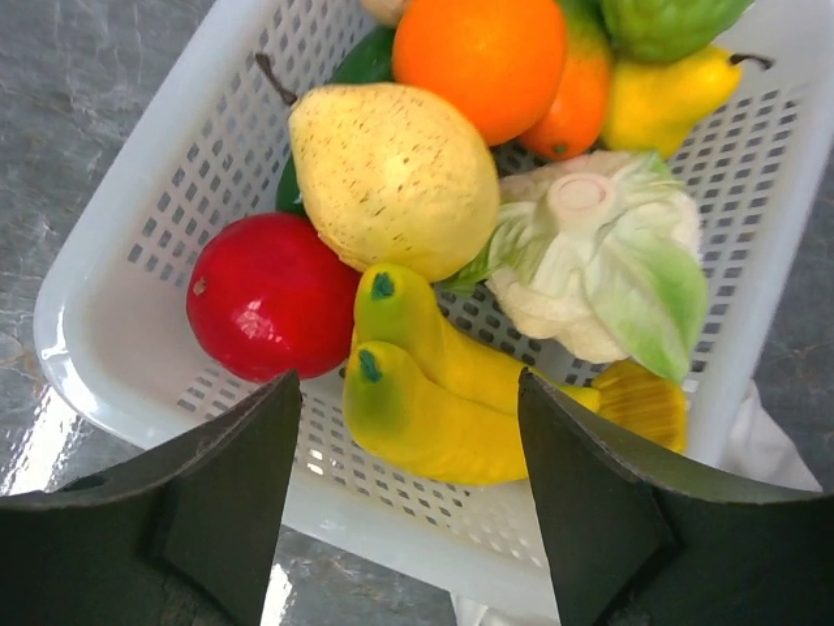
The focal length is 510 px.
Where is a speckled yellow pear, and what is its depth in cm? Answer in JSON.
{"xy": [398, 176], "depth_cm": 17.4}
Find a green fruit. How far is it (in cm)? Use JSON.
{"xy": [366, 64], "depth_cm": 25.0}
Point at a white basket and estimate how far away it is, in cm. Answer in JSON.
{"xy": [198, 166], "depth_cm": 18.7}
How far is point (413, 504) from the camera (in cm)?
20.5
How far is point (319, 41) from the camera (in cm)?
23.3
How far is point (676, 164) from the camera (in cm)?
31.0
